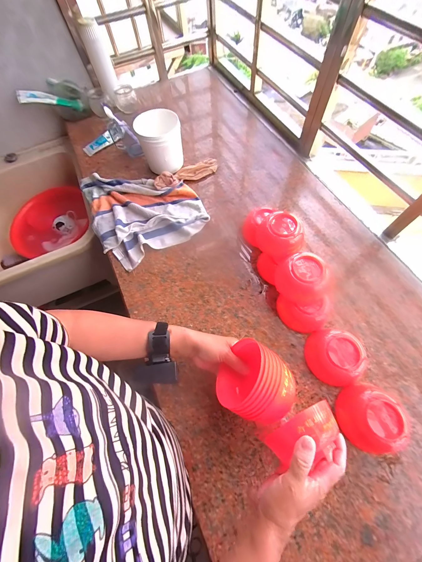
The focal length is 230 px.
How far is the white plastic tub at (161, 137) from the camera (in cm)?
66.3
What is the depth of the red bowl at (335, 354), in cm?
43.4
